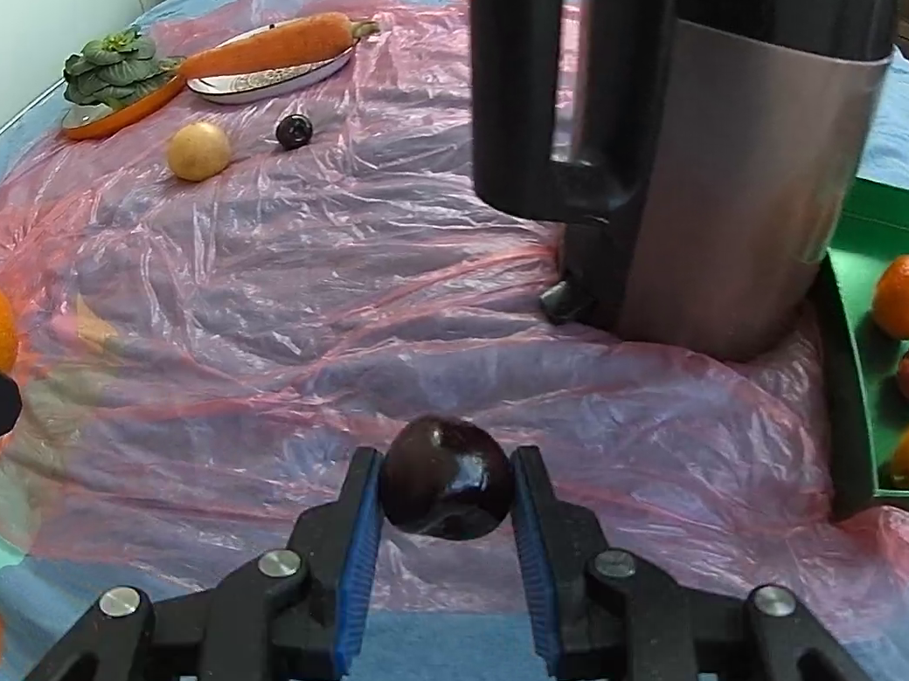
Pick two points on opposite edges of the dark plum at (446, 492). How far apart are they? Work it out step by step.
True span ≈ 2.6 cm
Opposite edges: (439, 538), (458, 419)
Apparent span = √((458 - 439)² + (538 - 419)²) = 121 px
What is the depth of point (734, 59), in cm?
13.7
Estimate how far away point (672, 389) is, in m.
0.210
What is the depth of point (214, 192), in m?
0.351
